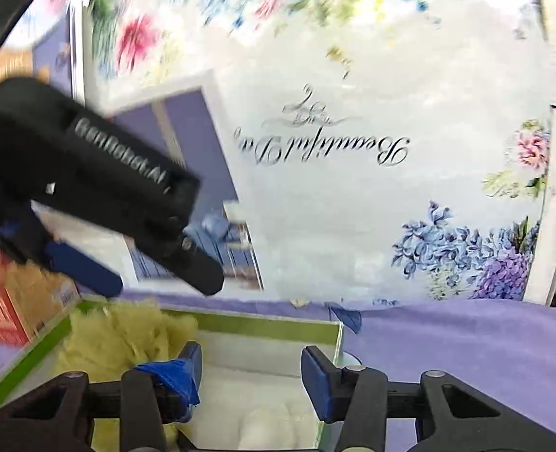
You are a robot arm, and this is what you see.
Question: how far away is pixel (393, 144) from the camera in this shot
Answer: 31.1 cm

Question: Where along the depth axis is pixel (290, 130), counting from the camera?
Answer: 32.6 cm

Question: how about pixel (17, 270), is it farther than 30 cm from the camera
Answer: yes

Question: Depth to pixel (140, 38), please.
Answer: 32.3 cm

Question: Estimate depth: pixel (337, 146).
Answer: 32.2 cm

